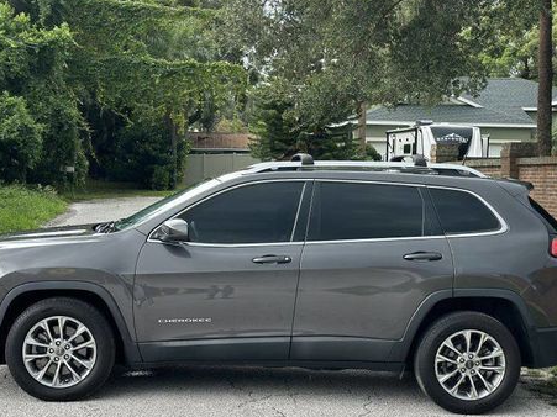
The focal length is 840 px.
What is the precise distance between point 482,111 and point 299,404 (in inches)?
1431

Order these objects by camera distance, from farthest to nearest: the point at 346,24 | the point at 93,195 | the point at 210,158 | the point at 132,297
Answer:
the point at 210,158 → the point at 93,195 → the point at 346,24 → the point at 132,297

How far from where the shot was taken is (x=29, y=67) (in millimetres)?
33921

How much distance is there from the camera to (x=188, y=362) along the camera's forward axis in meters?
6.10

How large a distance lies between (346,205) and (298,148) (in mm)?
26763

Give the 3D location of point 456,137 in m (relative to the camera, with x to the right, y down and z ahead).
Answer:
(6.02, -2.40, 28.62)

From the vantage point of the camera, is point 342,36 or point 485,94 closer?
point 342,36

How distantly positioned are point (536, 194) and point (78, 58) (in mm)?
27059

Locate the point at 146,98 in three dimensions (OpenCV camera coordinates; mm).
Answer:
(-6160, -5149, 39373)

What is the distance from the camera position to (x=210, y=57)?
48913 mm

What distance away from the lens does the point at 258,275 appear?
6052 mm

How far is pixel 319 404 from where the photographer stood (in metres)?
6.22

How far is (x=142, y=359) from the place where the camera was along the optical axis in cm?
609

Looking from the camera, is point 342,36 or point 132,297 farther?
point 342,36

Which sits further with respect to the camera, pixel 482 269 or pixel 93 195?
pixel 93 195

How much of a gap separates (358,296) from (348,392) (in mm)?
980

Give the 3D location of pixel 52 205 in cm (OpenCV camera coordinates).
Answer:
(-742, -10, 2765)

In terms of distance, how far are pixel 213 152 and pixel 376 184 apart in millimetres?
48153

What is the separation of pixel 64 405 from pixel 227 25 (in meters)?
12.9

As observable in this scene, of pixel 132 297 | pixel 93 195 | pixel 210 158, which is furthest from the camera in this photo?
pixel 210 158

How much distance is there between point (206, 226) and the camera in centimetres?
624

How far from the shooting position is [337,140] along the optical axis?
108 feet

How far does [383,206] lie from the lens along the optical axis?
6316 mm
